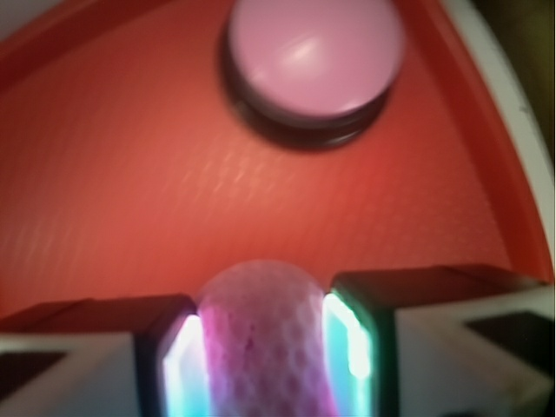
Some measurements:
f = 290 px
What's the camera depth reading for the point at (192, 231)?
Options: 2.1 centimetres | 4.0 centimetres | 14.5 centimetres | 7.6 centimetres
14.5 centimetres
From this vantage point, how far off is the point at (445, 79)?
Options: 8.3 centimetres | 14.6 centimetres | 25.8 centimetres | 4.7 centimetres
14.6 centimetres
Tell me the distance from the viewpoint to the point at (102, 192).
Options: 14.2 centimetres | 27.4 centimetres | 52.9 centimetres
14.2 centimetres
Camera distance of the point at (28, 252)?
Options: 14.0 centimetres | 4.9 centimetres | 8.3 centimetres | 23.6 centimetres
14.0 centimetres
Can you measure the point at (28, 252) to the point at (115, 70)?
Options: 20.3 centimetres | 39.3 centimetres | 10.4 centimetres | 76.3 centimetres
10.4 centimetres
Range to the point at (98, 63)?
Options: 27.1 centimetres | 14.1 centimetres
14.1 centimetres
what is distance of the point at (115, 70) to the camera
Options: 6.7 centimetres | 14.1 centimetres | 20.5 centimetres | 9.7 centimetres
14.1 centimetres
